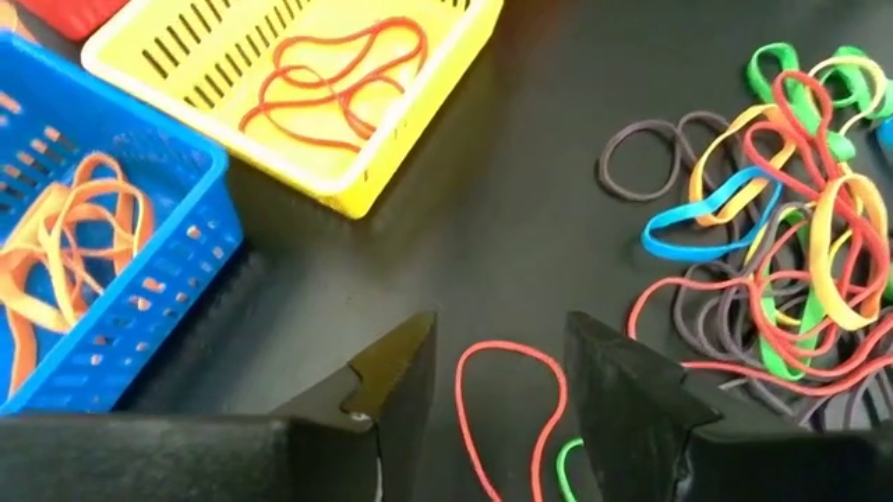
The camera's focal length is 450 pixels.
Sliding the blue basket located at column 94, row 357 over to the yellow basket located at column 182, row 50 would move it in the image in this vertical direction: up.
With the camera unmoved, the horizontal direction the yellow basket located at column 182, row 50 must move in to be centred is right.
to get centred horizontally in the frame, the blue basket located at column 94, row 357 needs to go right.
